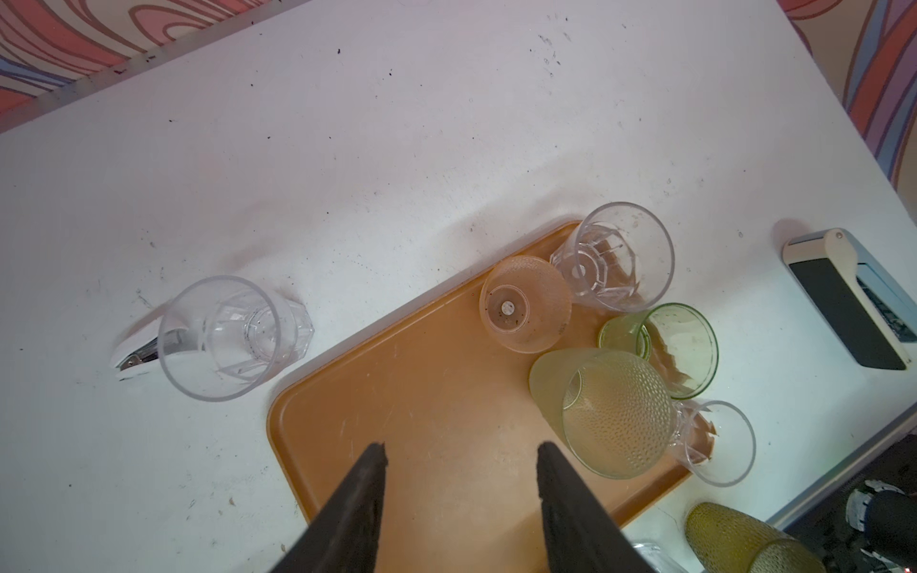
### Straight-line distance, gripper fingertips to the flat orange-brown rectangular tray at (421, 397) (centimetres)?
23.3cm.

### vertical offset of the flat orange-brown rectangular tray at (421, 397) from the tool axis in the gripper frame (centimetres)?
15.0cm down.

